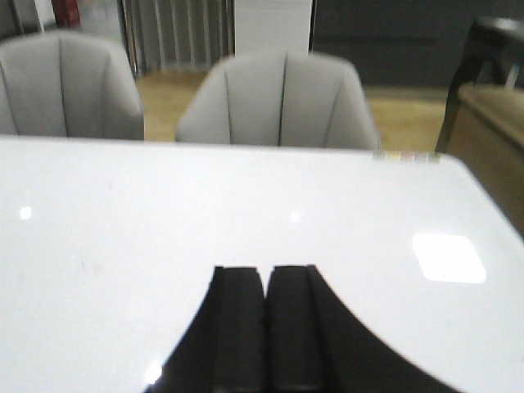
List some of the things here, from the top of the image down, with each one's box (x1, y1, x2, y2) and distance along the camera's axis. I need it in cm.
gray upholstered chair: [0, 31, 143, 139], 113.9 cm
gray upholstered chair: [175, 53, 379, 150], 100.5 cm

